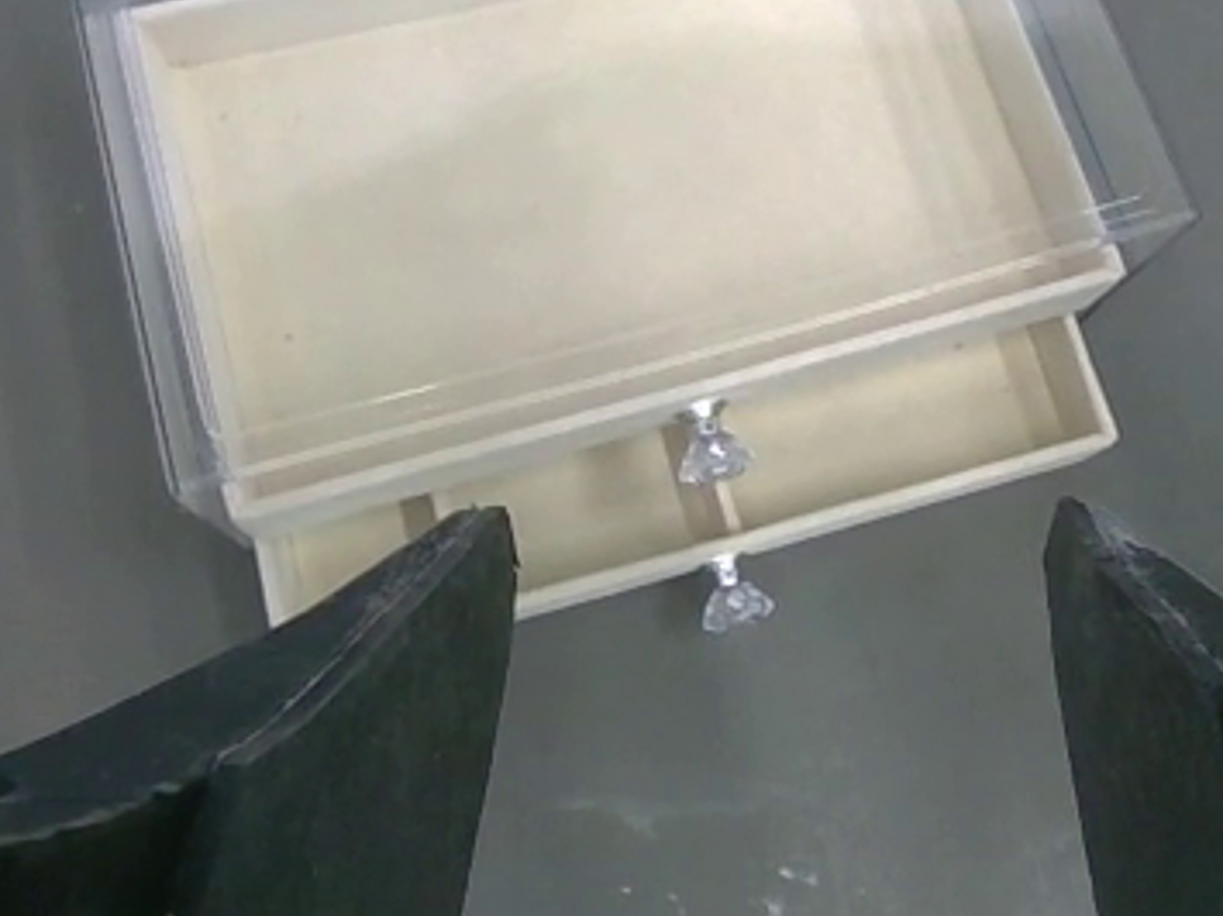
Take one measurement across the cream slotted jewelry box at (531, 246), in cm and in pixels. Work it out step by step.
Physical size ~ 23.8 cm
Opposite edges: (138, 320), (1151, 130)
Size in pixels = sqrt((1151 - 138)**2 + (320 - 130)**2) = 1031 px
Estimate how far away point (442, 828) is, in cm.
12.1
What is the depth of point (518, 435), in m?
0.322
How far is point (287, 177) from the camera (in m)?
0.349
